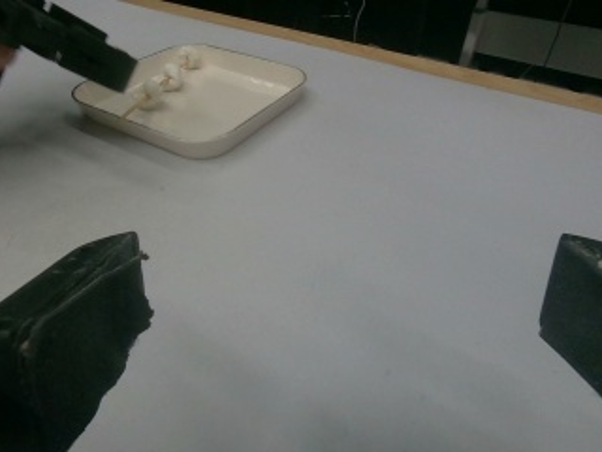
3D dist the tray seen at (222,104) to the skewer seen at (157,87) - 7cm.
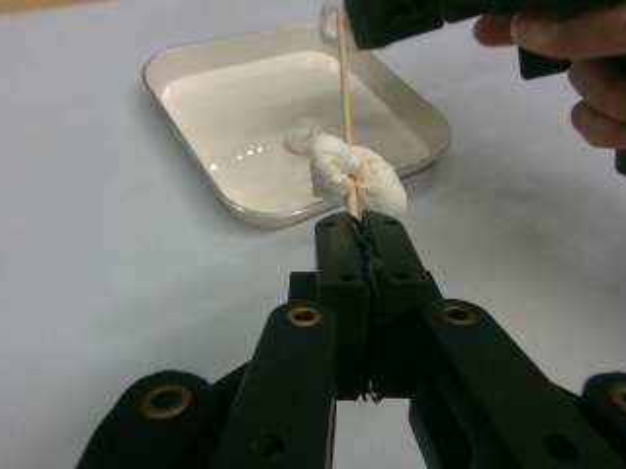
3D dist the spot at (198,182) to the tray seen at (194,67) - 10cm.
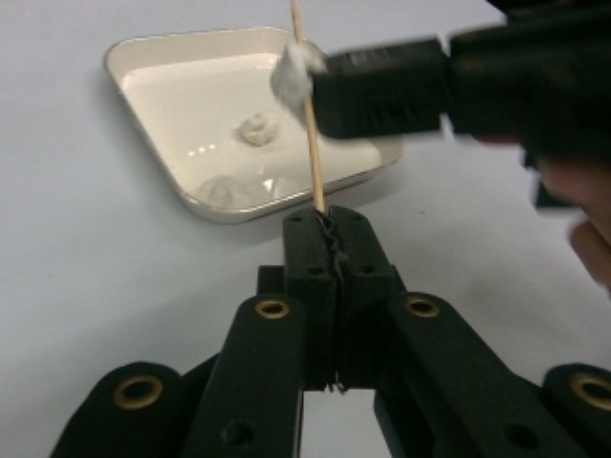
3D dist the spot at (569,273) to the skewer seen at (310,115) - 22cm.
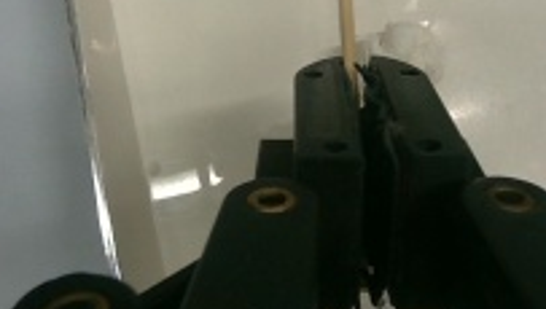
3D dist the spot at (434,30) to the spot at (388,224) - 9cm.
